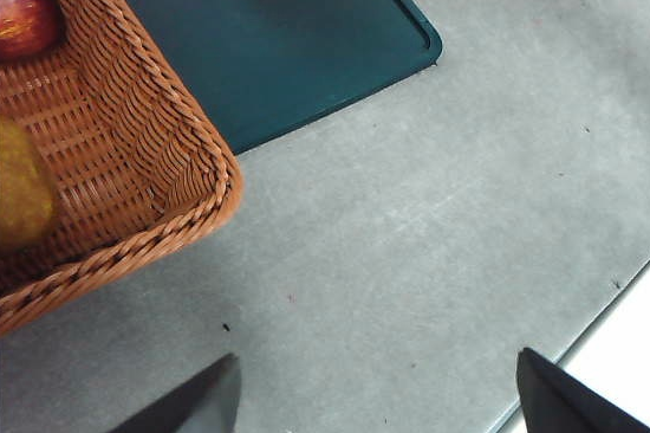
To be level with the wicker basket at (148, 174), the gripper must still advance 21 cm.
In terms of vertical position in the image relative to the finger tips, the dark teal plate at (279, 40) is further up.
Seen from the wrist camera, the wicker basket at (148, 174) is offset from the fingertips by 14 cm left.
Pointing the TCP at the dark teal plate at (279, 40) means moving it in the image up.
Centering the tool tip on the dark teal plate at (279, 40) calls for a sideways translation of 8 cm left.
